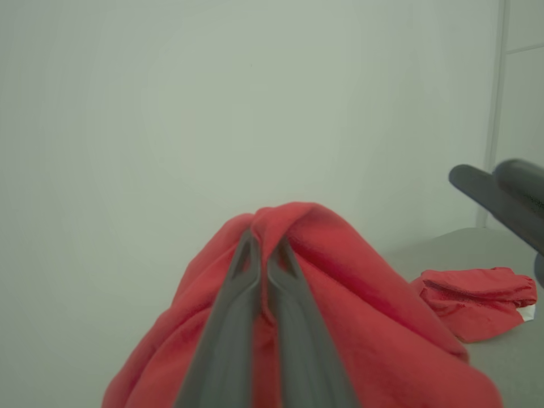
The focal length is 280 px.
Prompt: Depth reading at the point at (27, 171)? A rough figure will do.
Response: Estimated at 46 cm.

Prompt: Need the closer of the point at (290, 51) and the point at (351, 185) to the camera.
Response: It's the point at (290, 51).

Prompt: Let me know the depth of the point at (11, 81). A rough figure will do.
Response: 43 cm.

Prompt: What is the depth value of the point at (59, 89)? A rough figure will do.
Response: About 47 cm.

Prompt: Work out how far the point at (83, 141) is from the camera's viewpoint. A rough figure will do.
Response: The depth is 50 cm.

